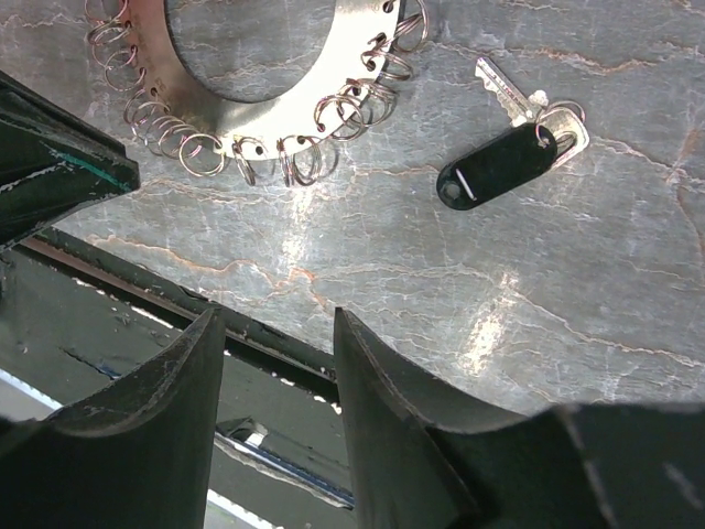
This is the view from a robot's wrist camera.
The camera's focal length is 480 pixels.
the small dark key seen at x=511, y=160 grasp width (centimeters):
2
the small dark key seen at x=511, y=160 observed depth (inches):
8
